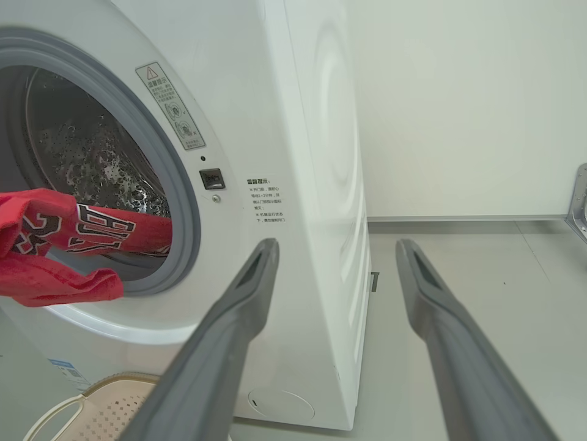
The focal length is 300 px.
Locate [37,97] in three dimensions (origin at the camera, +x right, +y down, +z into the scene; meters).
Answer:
(-0.342, -0.164, 0.431)

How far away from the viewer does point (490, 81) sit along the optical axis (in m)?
0.71

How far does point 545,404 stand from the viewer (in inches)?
17.73

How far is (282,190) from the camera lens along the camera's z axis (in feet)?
0.94

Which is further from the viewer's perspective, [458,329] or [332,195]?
[332,195]

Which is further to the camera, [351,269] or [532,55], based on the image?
[532,55]

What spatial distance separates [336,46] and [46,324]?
0.66 metres

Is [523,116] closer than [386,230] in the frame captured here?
Yes

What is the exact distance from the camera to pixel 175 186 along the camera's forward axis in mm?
334

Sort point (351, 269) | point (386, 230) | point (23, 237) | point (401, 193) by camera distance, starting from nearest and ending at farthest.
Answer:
1. point (23, 237)
2. point (351, 269)
3. point (401, 193)
4. point (386, 230)

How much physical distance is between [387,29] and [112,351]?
2.938ft

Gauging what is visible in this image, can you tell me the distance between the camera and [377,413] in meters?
0.52

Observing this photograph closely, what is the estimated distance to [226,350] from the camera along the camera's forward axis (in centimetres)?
6.9

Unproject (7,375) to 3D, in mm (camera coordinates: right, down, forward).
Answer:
(-759, 409, 795)

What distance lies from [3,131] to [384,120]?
77.2 cm

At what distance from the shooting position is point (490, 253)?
83.6cm

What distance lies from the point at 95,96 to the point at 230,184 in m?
0.15

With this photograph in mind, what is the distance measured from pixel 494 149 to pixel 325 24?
640 millimetres

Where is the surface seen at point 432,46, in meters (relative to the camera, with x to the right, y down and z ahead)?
(0.337, -0.424, 0.719)

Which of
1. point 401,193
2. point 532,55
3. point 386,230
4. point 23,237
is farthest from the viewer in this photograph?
point 386,230

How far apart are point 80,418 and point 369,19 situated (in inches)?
39.58

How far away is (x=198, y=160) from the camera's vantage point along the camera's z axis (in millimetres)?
316

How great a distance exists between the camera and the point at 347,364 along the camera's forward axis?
44.7cm
